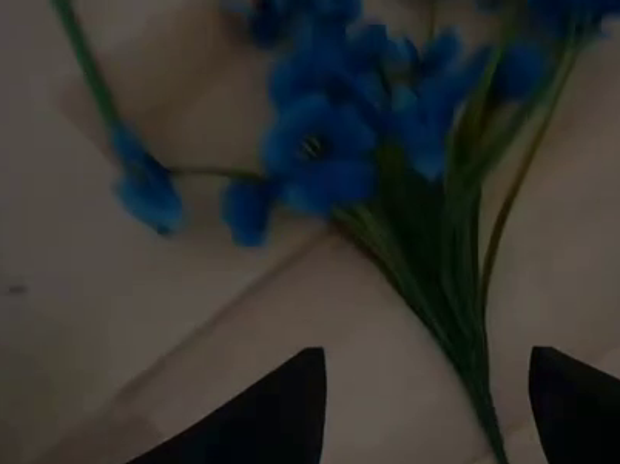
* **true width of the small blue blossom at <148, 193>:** 0.7 inches.
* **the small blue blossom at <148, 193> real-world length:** 1.6 inches.
